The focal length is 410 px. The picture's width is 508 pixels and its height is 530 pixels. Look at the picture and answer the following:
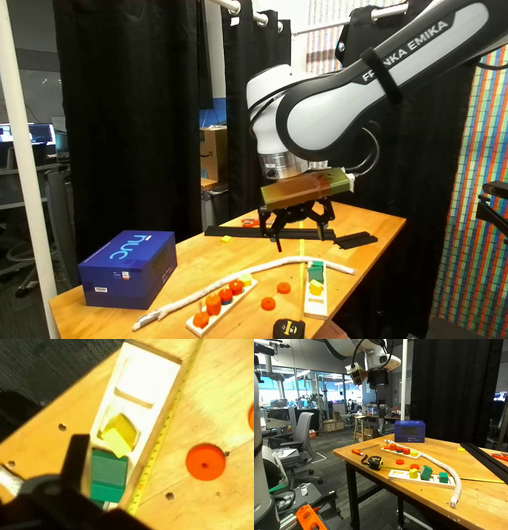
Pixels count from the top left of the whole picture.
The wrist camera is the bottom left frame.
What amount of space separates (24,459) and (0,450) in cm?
2.9

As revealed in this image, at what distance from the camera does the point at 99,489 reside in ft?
1.261

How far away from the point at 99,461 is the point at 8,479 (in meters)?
0.123

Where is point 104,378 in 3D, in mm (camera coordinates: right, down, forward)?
(-22, -53, 391)

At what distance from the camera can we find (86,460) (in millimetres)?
139

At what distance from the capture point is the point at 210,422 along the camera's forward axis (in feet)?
1.279

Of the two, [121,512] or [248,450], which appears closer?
[121,512]

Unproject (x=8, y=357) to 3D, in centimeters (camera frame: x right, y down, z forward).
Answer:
(-40.5, -26.4, 139.2)

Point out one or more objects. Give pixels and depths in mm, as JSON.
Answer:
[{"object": "wooden tray", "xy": [151, 375], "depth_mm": 374}]

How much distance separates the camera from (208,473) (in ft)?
1.342

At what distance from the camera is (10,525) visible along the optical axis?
0.368 feet

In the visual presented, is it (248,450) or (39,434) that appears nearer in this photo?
(248,450)

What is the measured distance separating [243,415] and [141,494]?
139 mm

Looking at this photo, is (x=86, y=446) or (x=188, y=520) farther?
(x=188, y=520)

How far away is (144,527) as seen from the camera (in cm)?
9.5

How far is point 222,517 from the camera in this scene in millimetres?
443

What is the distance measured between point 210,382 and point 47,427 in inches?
6.84

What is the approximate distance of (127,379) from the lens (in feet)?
1.250
